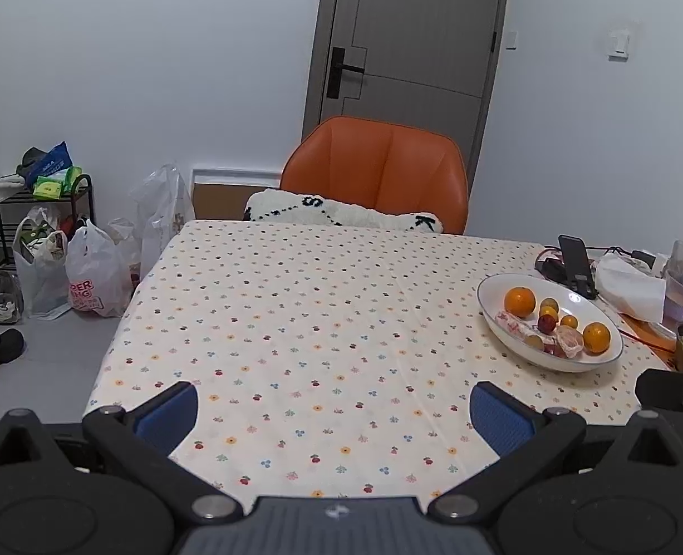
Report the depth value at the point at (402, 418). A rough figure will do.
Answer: ~34 centimetres
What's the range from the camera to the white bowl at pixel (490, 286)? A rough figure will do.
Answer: ~52 centimetres
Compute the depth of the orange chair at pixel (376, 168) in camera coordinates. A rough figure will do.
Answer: ~105 centimetres
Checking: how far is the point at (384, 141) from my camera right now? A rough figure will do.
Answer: ~104 centimetres
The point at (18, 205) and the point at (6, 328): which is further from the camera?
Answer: the point at (18, 205)
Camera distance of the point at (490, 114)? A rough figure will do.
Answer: ~182 centimetres
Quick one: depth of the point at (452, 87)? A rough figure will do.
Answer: ~179 centimetres
